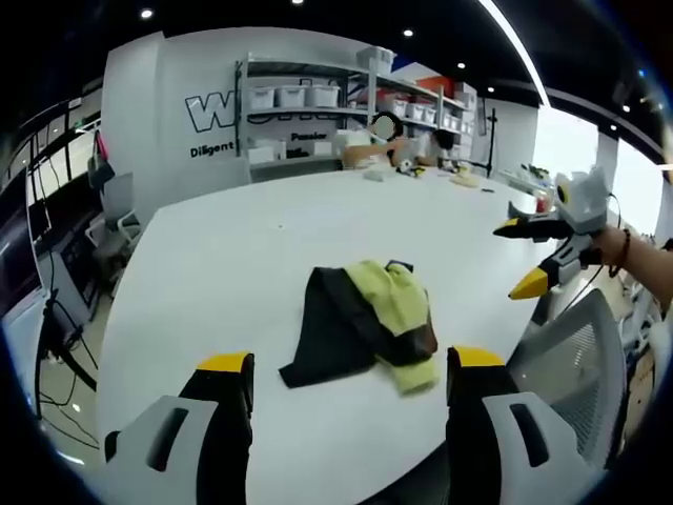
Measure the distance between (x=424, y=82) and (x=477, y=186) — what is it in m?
3.58

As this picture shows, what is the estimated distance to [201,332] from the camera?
0.28 metres

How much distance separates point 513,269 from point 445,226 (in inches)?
10.01

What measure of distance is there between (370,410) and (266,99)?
2.38 m

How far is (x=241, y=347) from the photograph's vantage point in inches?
10.54

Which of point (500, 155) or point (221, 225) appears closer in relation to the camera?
point (221, 225)

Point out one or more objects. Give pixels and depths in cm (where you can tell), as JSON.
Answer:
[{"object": "grey mesh chair", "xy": [573, 358]}, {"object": "crumpled garment", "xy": [363, 321], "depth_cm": 28.3}, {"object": "white table", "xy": [263, 242], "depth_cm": 52.1}]

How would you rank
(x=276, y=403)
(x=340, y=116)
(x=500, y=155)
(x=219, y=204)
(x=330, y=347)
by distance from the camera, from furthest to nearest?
(x=500, y=155) > (x=340, y=116) > (x=219, y=204) > (x=330, y=347) > (x=276, y=403)

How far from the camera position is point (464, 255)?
48.7 cm

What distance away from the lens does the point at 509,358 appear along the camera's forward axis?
23.7 centimetres

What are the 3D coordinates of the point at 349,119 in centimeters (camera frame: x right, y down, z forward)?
(11.9, -193.2, 284.1)

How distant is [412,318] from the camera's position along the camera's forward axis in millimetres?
259

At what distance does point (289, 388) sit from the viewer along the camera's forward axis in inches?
8.78

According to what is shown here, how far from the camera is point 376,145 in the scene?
1.45 meters

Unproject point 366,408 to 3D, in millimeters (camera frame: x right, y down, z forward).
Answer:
(28, 175, 204)

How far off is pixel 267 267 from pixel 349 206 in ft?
1.32

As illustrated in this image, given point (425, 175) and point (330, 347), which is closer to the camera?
point (330, 347)

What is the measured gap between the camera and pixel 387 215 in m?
0.68
